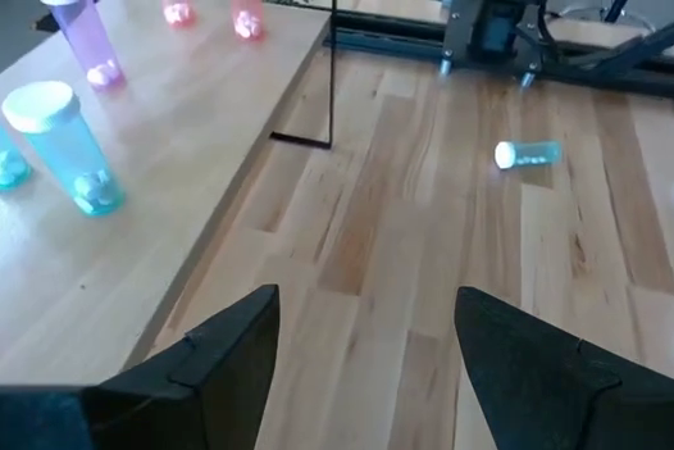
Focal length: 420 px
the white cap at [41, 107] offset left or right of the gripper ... 131mm left
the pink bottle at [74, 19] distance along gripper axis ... 175mm
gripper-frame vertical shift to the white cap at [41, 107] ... 47mm up
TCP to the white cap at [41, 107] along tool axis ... 78mm
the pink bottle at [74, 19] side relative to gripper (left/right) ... Left
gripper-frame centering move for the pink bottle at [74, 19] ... 167mm left and 92mm up
